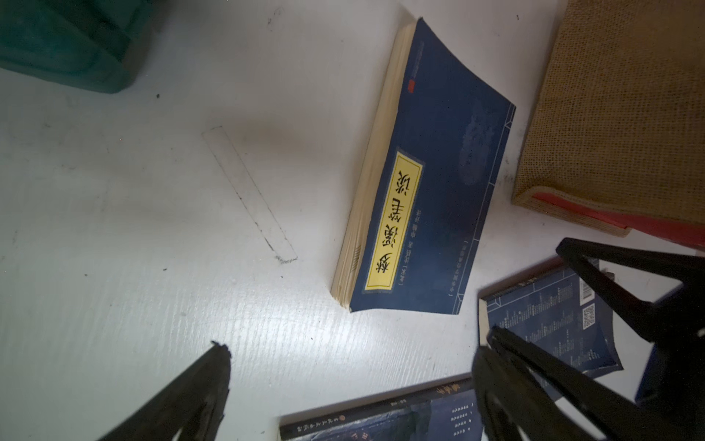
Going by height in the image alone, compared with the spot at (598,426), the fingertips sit higher.
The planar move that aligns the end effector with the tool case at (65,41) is 10 cm left and 10 cm up.
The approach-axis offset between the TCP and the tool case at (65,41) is 4 cm.
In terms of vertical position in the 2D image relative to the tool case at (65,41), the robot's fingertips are further down.
